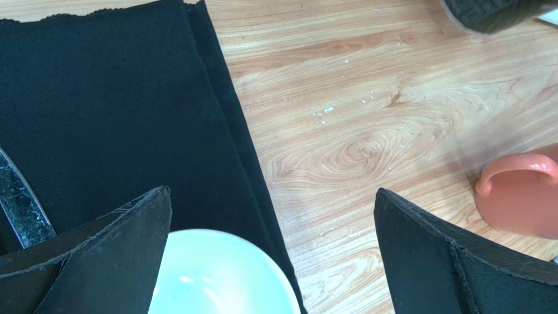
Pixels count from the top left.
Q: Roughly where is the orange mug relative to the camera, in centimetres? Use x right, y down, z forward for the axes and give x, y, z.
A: (20.9, 3.0, 27.1)
